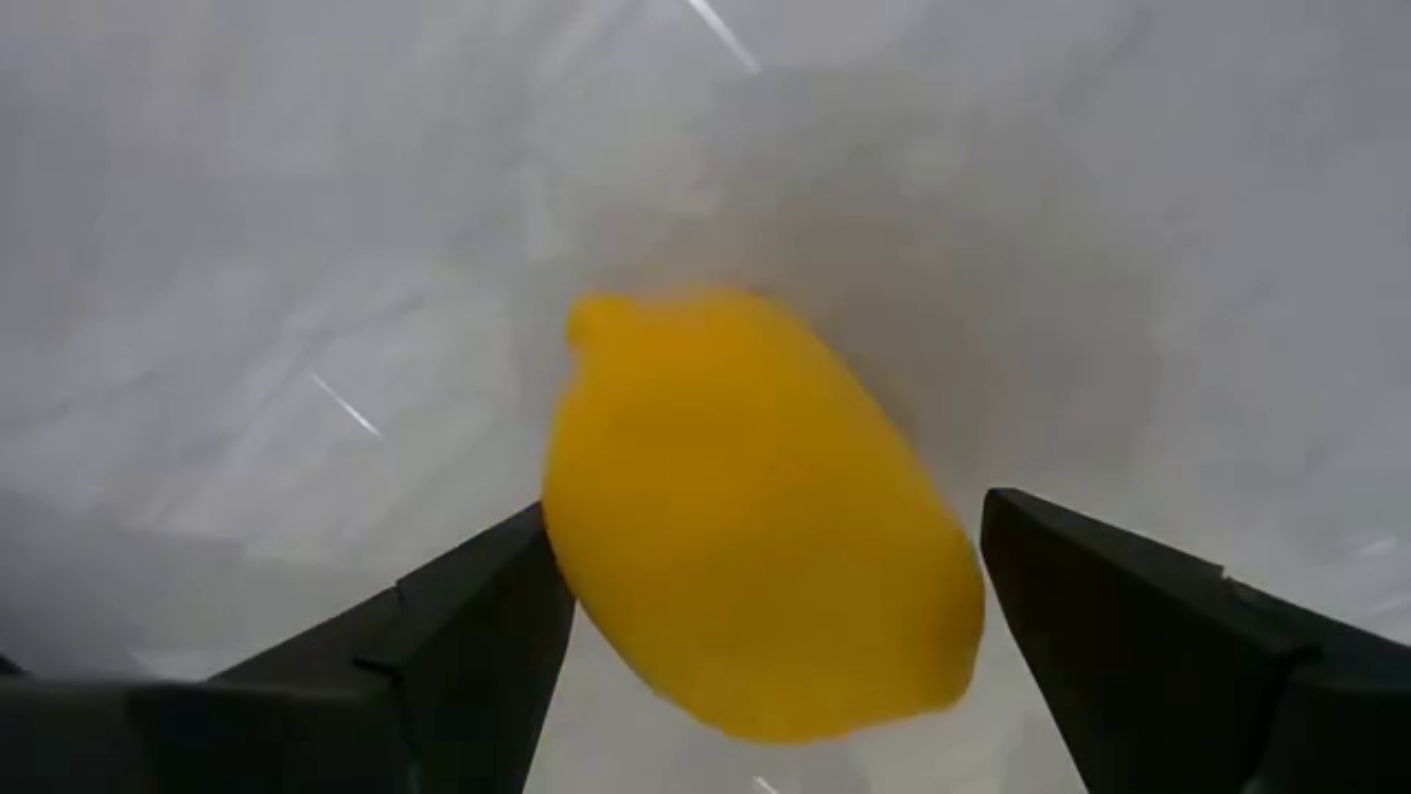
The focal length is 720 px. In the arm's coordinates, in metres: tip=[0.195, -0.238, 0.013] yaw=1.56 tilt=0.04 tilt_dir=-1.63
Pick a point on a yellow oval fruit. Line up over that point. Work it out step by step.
Yellow oval fruit: pixel (750, 519)
Spot straight below the gripper: (777, 529)
Gap right in the picture ~ -0.004 m
Gap up in the picture ~ 0.014 m
Picture right, in the arm's axes = (cos(yaw), sin(yaw)) = (cos(1.56), sin(1.56)) = (0.011, 1.000)
Picture up, in the arm's axes = (-sin(yaw), cos(yaw)) = (-1.000, 0.011)
Move = gap right * picture right + gap up * picture up = -0.004 * (0.011, 1.000) + 0.014 * (-1.000, 0.011) = (-0.014, -0.004) m
Goal = tip + move = (0.195, -0.238) + (-0.014, -0.004) = (0.181, -0.242) m
Distance to move = sqrt((-0.014)**2 + (-0.004)**2) = 0.015 m
Lined up already (within 0.02 m)? 0.015 < 0.02, so yes
